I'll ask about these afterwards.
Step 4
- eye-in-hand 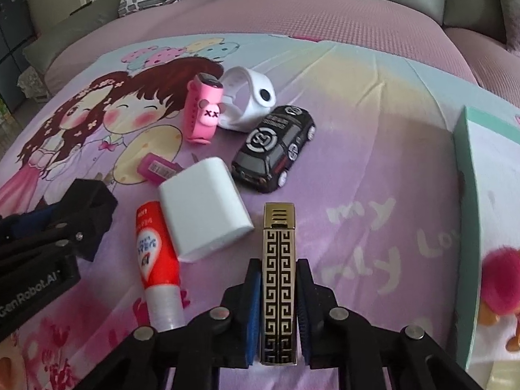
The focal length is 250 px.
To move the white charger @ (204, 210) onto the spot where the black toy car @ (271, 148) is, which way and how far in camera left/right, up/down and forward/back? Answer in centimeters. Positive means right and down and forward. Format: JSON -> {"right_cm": 3.2, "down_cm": -3.5, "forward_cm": 2.5}
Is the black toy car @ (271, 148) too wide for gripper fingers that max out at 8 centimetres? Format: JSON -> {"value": false}
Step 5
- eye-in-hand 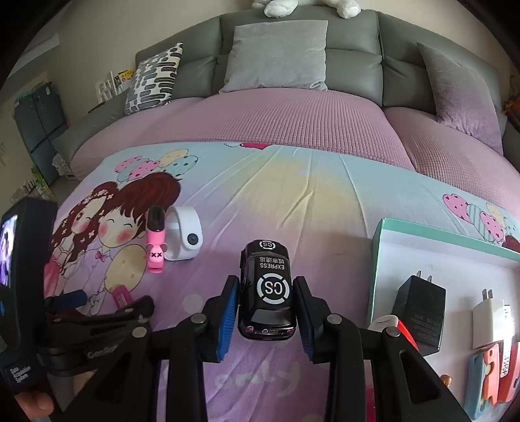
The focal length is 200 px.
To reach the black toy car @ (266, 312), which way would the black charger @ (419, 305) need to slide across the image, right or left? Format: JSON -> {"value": "left"}
